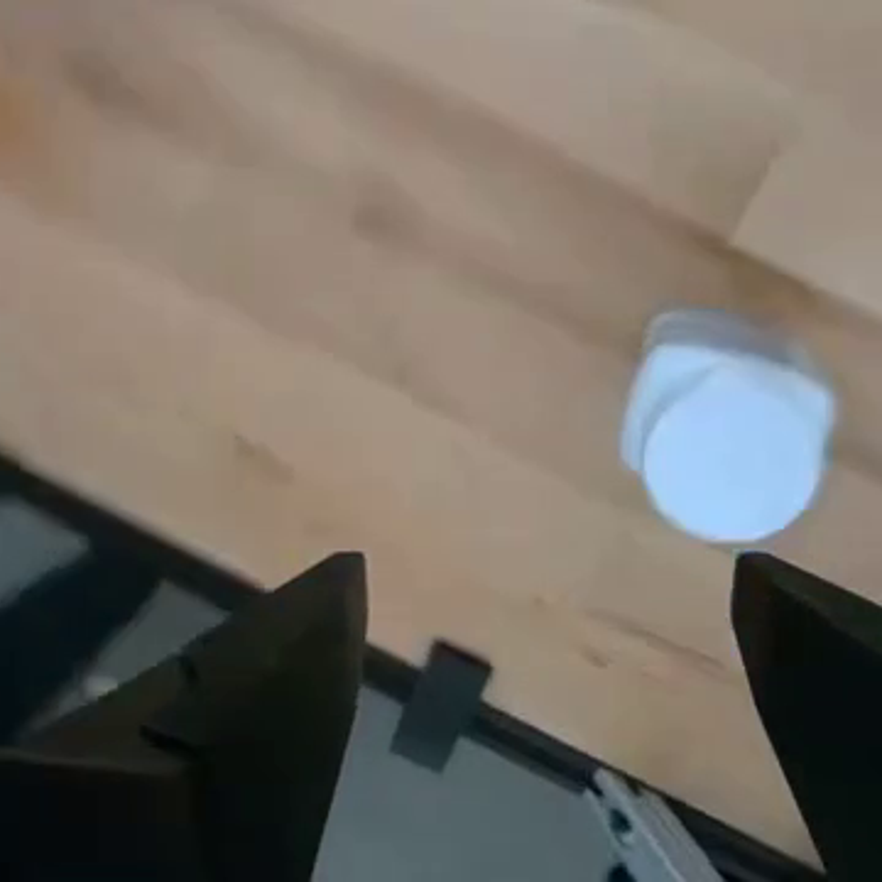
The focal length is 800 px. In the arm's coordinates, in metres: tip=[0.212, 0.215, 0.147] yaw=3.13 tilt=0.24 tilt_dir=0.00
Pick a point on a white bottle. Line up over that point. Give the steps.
White bottle: at (728, 429)
Where the gripper would land: (634, 337)
Gap right in the picture ≈ 0.026 m
Gap up in the picture ≈ 0.000 m
Picture right, in the arm's axes = (cos(yaw), sin(yaw)) = (cos(3.13), sin(3.13)) = (-1.000, 0.012)
Picture up, in the arm's axes = (-sin(yaw), cos(yaw)) = (-0.012, -1.000)
Move = gap right × picture right + gap up × picture up = 0.026 × (-1.000, 0.012) + 0.000 × (-0.012, -1.000) = (-0.026, 0.000) m
Goal = tip + move = (0.212, 0.215) + (-0.026, 0.000) = (0.186, 0.215) m
Distance to move = √((-0.026)² + 0.000²) = 0.026 m
Lined up already (within 0.02 m)? 0.026 ≥ 0.02, so no
